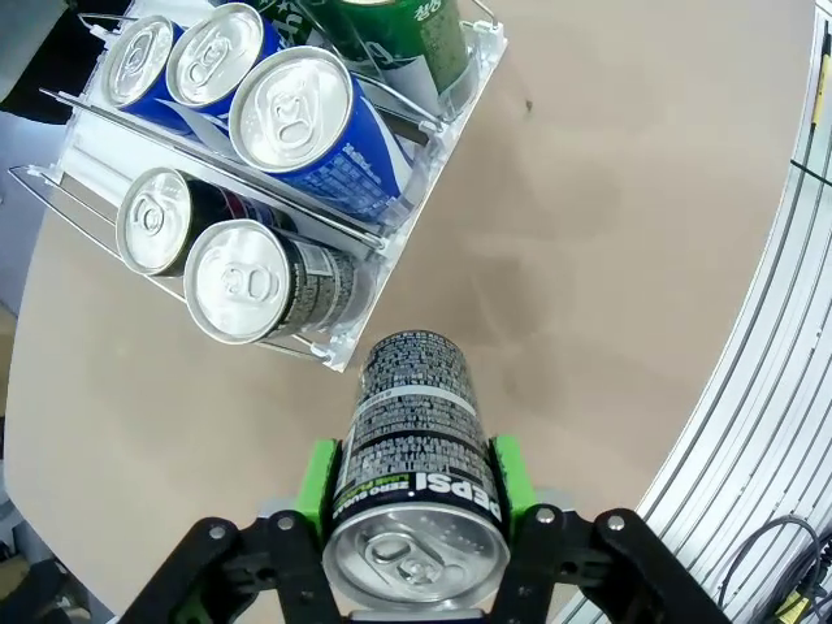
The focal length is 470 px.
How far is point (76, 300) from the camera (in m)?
0.360
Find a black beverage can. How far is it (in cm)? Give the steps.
Location: (416, 436)
Endpoints: (338, 470), (493, 470)
Span in pixels = 493 − 338 = 155 px
Physical span ≈ 4.3 cm
Distance = focal length × physical span ÷ span in pixels = 470 × 4.3 ÷ 155 = 13.0 cm
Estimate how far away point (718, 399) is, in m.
0.385
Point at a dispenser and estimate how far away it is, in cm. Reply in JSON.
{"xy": [406, 237], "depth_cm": 29.4}
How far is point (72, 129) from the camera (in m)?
0.348
